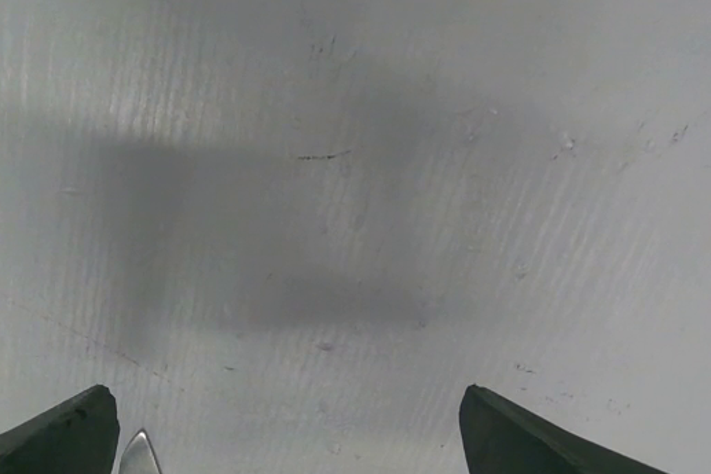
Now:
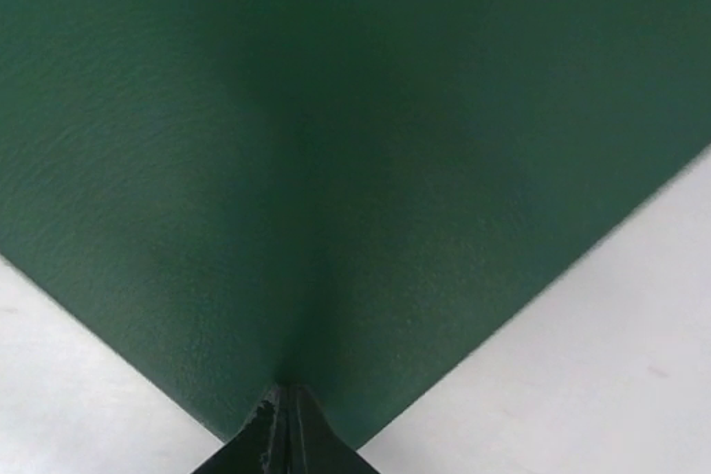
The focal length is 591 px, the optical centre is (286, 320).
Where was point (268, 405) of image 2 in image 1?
on the gripper
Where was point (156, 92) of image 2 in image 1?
out of view
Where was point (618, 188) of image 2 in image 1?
out of view
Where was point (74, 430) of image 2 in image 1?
out of view
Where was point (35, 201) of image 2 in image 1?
out of view
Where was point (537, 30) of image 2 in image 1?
out of view
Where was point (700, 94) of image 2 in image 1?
out of view
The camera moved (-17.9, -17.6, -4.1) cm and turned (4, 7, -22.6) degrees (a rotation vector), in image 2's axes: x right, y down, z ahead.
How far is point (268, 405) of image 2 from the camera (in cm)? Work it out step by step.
Same point in image 1: it moves with the camera, so can't triangulate
Estimated depth ~ 12.4 cm
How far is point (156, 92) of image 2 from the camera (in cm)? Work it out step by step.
Same point in image 1: out of view, so can't triangulate
Estimated depth ~ 12.4 cm
